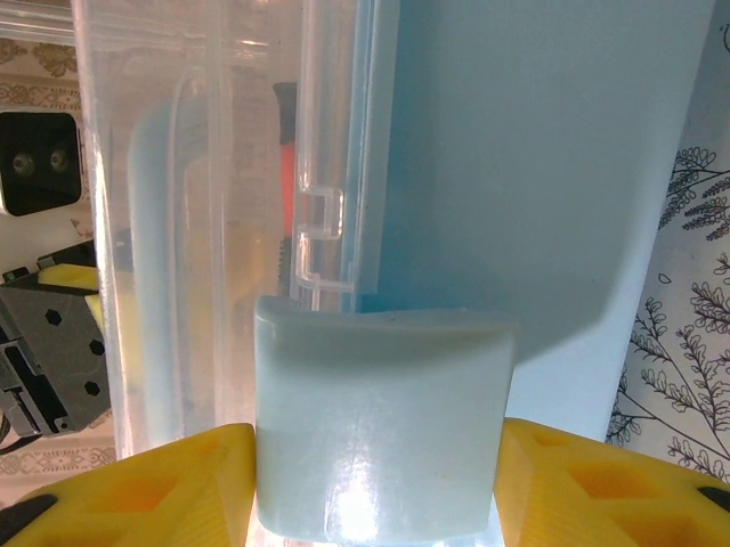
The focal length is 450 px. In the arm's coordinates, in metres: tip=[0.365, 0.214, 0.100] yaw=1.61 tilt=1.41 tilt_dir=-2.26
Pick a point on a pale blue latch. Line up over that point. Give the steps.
Pale blue latch: pixel (382, 422)
Going straight down, the gripper lands at: (707, 428)
Offset right in the image ≈ 0.014 m (as if seen from straight overhead; perspective puts the point's pixel left of the landing spot)
Offset up in the image ≈ 0.004 m
Image right, in the arm's axes = (cos(yaw), sin(yaw)) = (cos(1.61), sin(1.61)) = (-0.039, 0.999)
Image up, in the arm's axes = (-sin(yaw), cos(yaw)) = (-0.999, -0.039)
Move = offset right · image right + offset up · image up = 0.014 · (-0.039, 0.999) + 0.004 · (-0.999, -0.039) = (-0.005, 0.014) m
Target = tip + move = (0.365, 0.214) + (-0.005, 0.014) = (0.360, 0.228) m
Distance to move = √((-0.005)² + 0.014²) = 0.015 m
Lined up already (within 0.02 m)? 0.015 < 0.02, so yes
